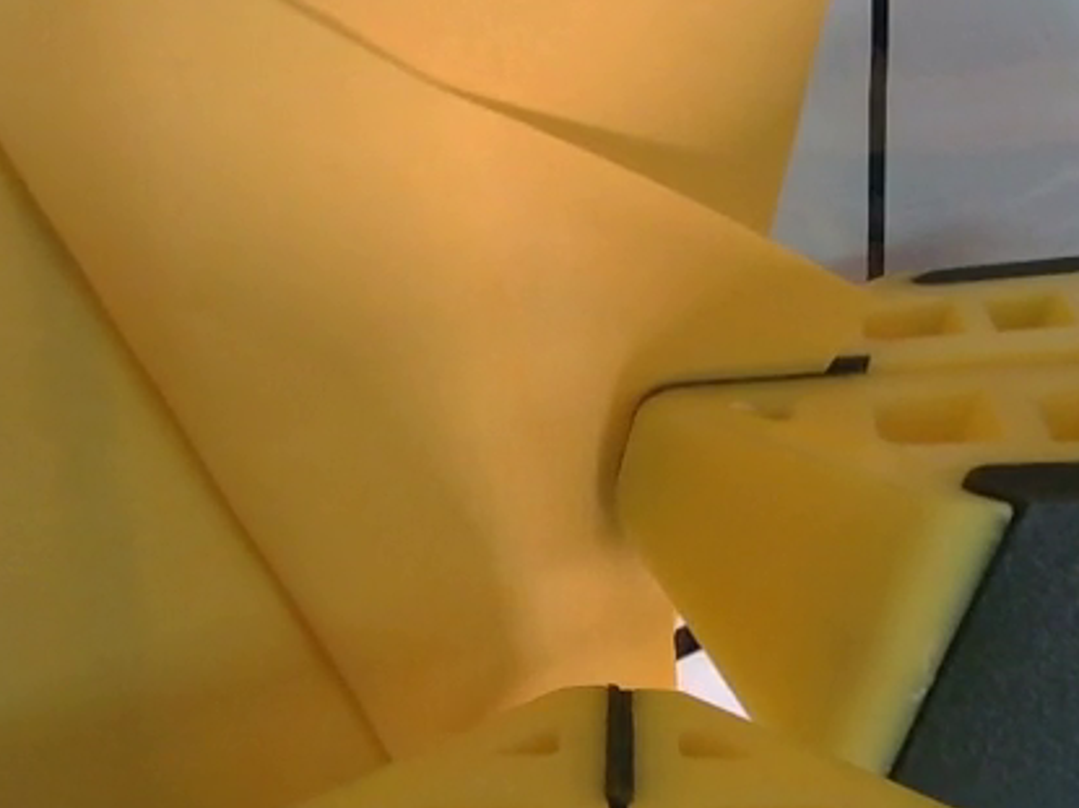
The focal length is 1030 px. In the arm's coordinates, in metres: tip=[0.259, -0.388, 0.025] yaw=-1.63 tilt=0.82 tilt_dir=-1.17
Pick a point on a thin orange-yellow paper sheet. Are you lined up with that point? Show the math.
Thin orange-yellow paper sheet: pixel (289, 113)
Where the gripper would land if it went straight down: (520, 686)
Gap right in the picture ≈ -0.022 m
Gap up in the picture ≈ 0.056 m
Picture right, in the arm's axes = (cos(yaw), sin(yaw)) = (cos(-1.63), sin(-1.63)) = (-0.059, -0.998)
Picture up, in the arm's axes = (-sin(yaw), cos(yaw)) = (0.998, -0.059)
Move = gap right × picture right + gap up × picture up = -0.022 × (-0.059, -0.998) + 0.056 × (0.998, -0.059) = (0.057, 0.019) m
New position = tip + move = (0.259, -0.388) + (0.057, 0.019) = (0.316, -0.369) m
Length of the move = √(0.057² + 0.019²) = 0.060 m
Lined up (within 0.02 m)? 0.060 ≥ 0.02, so no
